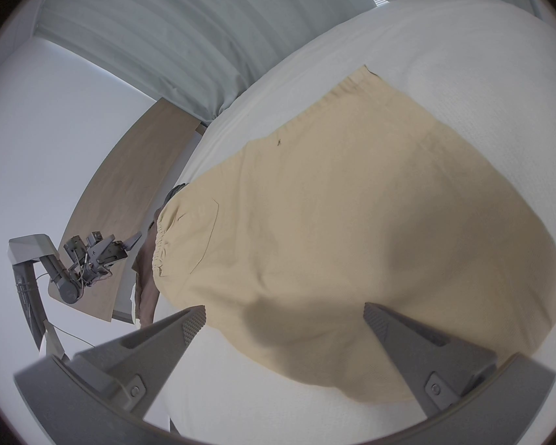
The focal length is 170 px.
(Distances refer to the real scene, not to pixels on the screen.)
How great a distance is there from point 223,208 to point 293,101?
0.233m

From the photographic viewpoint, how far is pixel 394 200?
0.091 meters

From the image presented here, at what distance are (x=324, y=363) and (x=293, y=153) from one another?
0.191 m

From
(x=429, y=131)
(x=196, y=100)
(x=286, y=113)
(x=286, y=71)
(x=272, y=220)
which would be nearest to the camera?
(x=429, y=131)

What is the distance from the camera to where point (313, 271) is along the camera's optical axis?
114 millimetres

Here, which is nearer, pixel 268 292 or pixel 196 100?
pixel 268 292

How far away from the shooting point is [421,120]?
0.293 feet

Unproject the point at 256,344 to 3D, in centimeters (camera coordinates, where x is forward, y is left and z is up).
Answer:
(11.3, 1.7, -9.4)

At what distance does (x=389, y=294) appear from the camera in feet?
0.245

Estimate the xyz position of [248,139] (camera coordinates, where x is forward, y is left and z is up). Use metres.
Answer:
(0.338, 0.065, 0.176)

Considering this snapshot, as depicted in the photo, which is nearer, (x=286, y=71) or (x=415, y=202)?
(x=415, y=202)

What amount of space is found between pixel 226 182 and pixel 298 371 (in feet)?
0.780

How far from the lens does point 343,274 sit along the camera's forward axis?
0.099 m

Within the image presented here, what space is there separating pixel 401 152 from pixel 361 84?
0.101 meters

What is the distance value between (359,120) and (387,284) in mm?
142

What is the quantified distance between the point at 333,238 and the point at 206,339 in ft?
0.606

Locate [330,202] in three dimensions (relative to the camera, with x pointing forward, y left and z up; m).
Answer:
(0.128, -0.041, 0.016)

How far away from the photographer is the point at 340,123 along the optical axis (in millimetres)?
151

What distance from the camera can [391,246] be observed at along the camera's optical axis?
0.083m

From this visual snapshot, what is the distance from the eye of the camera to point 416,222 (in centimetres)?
7.7

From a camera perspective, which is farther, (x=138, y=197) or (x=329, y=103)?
(x=138, y=197)

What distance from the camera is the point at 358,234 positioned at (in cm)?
10.2

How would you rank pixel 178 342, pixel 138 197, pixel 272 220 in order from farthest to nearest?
1. pixel 138 197
2. pixel 272 220
3. pixel 178 342
